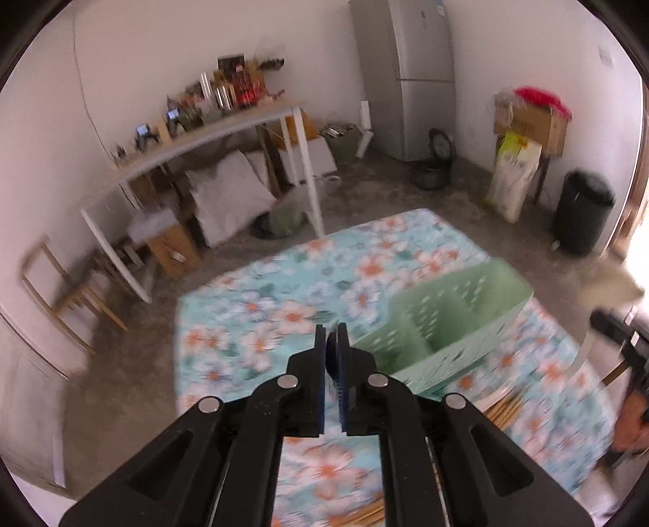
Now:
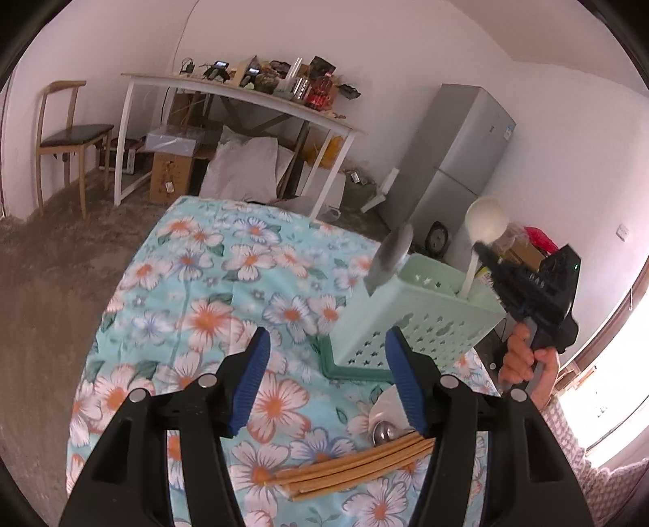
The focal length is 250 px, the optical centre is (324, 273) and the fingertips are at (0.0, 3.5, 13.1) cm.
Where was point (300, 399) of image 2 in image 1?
[346, 458]
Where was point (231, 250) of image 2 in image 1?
[242, 343]
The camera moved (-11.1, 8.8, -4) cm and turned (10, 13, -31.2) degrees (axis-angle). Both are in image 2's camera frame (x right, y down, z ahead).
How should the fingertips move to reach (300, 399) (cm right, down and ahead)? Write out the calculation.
In image 1: (346, 458)
Lens distortion: too large to triangulate
Depth ≈ 20.2 cm
Right of the camera ≈ -2.1 cm
Down from the camera ≈ 11.2 cm
From the fingertips = (right, down, depth) - fingertips = (-2.1, 11.2, 20.2) - (0.0, 3.5, 13.1) = (-2.1, 7.7, 7.1) cm
Is that point where the fingertips would close? no
